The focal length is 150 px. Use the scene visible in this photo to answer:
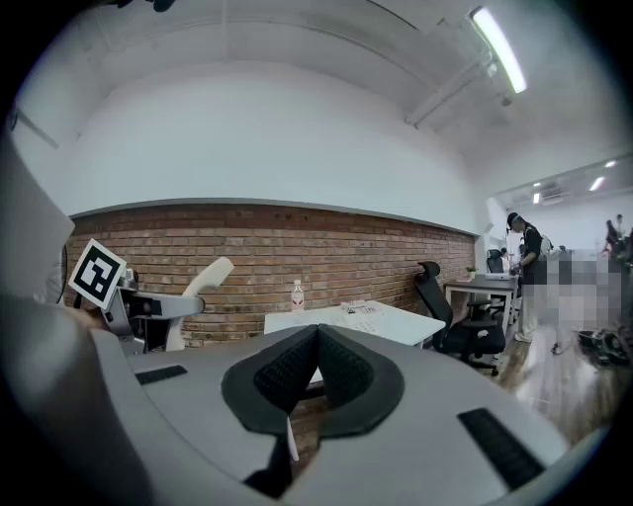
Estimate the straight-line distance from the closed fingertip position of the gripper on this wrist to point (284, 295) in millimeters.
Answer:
879

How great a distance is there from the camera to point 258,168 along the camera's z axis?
0.79 m

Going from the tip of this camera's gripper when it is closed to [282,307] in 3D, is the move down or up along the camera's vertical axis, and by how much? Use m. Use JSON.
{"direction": "down", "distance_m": 0.309}

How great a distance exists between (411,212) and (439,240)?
774mm

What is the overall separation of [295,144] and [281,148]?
4.17 inches

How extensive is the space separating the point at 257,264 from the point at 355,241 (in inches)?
28.49

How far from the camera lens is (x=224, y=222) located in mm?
840

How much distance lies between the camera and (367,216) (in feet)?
3.89

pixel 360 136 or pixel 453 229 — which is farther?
pixel 453 229

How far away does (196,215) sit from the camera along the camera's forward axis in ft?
2.56

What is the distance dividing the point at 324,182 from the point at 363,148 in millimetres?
551

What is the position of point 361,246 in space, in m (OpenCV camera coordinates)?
(0.338, -0.041, 1.144)

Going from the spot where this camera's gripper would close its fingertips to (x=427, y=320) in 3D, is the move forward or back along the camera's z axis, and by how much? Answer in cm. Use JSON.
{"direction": "forward", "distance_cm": 52.8}

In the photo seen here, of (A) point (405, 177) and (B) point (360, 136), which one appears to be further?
(A) point (405, 177)

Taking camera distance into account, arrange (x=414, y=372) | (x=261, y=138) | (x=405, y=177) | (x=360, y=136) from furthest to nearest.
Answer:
(x=405, y=177), (x=360, y=136), (x=261, y=138), (x=414, y=372)

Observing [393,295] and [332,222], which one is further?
[393,295]

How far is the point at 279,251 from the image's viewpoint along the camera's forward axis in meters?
0.94

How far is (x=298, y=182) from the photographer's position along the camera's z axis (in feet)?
2.84

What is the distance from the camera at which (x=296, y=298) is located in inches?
28.81

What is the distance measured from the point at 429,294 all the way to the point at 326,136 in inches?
60.10

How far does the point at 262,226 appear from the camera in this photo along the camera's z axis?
918mm

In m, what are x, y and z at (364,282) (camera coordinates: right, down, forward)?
(0.360, 0.238, 1.129)

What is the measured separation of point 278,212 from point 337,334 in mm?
961

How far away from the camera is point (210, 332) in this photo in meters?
0.75

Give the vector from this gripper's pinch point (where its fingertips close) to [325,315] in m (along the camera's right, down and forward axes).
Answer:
(0.052, 0.335, 0.756)

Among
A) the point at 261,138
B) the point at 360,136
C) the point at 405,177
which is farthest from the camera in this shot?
the point at 405,177

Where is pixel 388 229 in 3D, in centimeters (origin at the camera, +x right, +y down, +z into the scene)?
(62.1, -19.6, 125.2)
